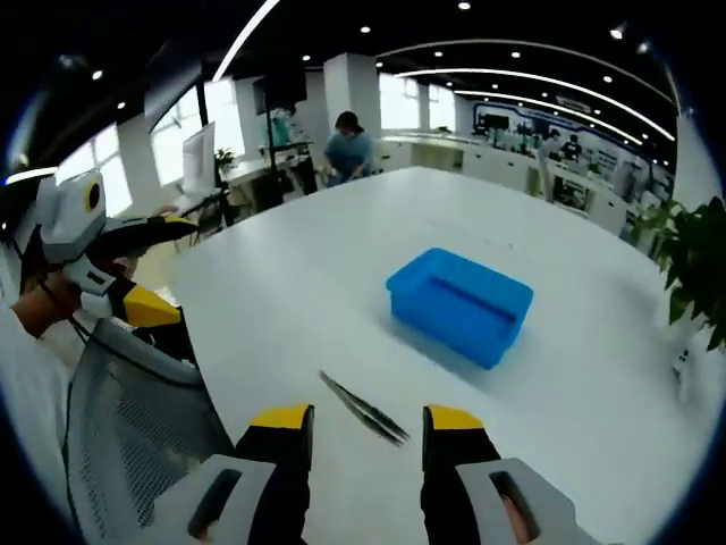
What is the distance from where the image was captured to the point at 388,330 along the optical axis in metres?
0.304

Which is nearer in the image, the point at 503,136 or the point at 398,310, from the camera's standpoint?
the point at 398,310

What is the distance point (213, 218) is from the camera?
183.0 centimetres

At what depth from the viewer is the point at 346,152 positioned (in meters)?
1.956

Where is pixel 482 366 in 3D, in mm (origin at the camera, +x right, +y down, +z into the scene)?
(137, 91, 247)

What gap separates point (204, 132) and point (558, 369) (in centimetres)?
104.3

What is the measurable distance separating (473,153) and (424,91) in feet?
13.754

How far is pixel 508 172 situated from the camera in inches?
78.72

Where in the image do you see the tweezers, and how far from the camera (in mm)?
[364, 410], 222 mm

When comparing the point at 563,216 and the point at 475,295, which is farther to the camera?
the point at 563,216

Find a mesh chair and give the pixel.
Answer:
(125,432)

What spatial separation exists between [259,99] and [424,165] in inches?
95.81

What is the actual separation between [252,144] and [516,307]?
4732mm

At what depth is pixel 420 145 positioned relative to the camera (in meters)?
2.810

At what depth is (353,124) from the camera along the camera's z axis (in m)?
1.813

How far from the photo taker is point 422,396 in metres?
0.229

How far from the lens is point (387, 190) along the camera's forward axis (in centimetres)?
78.4

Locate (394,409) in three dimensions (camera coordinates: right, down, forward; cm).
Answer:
(2.9, 12.2, 22.1)

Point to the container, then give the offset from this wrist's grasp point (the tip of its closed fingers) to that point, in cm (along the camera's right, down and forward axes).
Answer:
(459, 304), offset (13.0, -3.9, 19.9)
